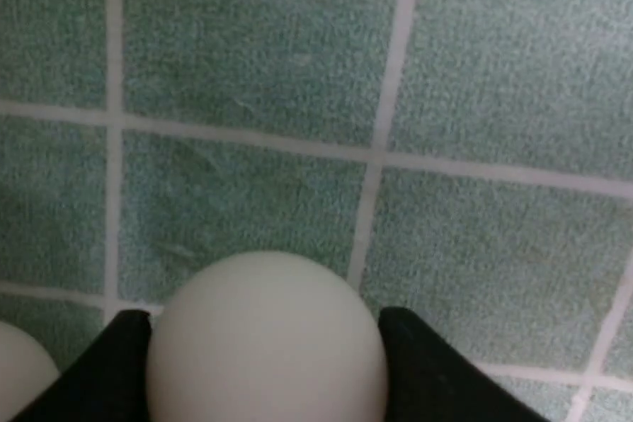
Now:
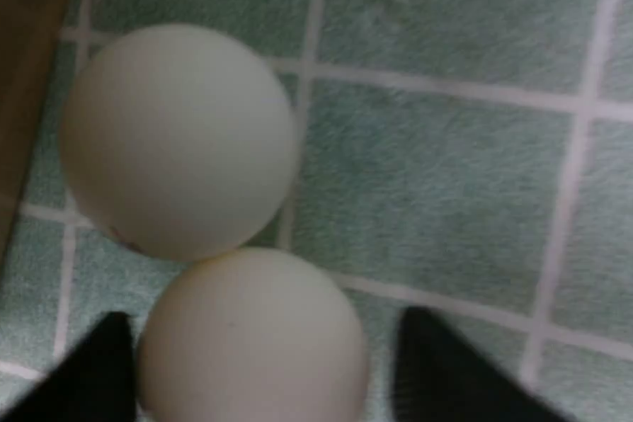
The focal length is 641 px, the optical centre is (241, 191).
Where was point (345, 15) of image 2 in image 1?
[138, 262]
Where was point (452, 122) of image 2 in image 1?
hidden
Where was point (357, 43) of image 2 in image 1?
[152, 284]
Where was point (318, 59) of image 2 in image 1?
[120, 296]
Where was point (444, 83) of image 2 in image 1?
hidden
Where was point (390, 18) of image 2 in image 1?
[178, 266]
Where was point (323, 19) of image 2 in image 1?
[119, 264]
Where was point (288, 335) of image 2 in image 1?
out of view
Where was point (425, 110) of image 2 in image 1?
hidden
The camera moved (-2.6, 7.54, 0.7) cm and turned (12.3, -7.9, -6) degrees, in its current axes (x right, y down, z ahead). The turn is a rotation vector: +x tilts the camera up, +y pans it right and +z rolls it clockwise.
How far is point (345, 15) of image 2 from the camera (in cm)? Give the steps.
Same point in image 1: (138, 262)
Lens distortion: small
Without the rotation = (138, 262) rotated by (-12.3, 7.9, 6) degrees = (210, 398)
Parallax in y = 398 - 15 = 383 px
Pixels from centre = 398 - 191 = 207 px
Depth = (focal length * move down - pixels from centre * move ahead) / parallax = (641 * 7.54 - 207 * 0.7) / 383 = (4833.14 - 144.9) / 383 = 4688.24 / 383 = 12.2 cm
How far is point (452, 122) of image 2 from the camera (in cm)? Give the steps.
Same point in image 1: hidden, so can't triangulate
Depth by eye: about 12.0 cm
